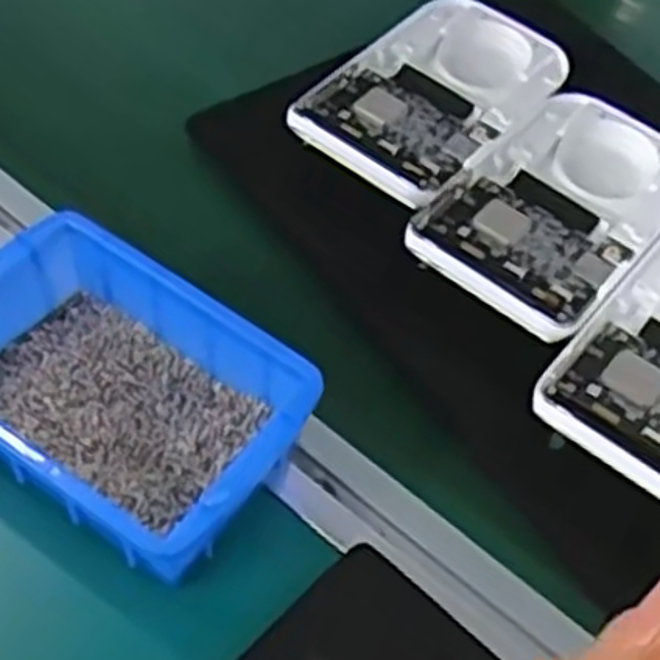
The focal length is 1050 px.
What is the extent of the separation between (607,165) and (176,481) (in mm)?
280

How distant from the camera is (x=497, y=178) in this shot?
0.537 metres

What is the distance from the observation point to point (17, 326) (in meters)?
0.453

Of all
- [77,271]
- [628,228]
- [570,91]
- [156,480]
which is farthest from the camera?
[570,91]

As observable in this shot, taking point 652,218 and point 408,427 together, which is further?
point 652,218

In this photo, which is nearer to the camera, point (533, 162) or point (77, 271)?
point (77, 271)

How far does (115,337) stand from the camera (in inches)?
18.23

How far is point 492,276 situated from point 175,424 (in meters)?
0.165

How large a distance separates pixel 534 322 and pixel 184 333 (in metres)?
0.157

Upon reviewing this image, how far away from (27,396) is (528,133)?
0.291 m

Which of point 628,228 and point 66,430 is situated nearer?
point 66,430

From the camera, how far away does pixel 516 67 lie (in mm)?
584

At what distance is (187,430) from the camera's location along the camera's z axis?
44.0cm

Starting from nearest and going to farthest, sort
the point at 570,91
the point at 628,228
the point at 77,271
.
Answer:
the point at 77,271 → the point at 628,228 → the point at 570,91

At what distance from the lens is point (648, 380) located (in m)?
0.468

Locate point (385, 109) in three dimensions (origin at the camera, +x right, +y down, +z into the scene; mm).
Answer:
(30, -118, 560)

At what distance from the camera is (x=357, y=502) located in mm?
455

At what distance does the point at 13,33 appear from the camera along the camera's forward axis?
2.716 ft

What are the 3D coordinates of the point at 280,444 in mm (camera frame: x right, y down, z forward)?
(-19, 44, 406)

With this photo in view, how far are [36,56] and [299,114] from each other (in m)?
0.364

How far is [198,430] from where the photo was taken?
440 millimetres

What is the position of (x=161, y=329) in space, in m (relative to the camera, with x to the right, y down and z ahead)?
(-0.075, 0.000, 0.465)

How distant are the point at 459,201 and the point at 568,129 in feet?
0.274
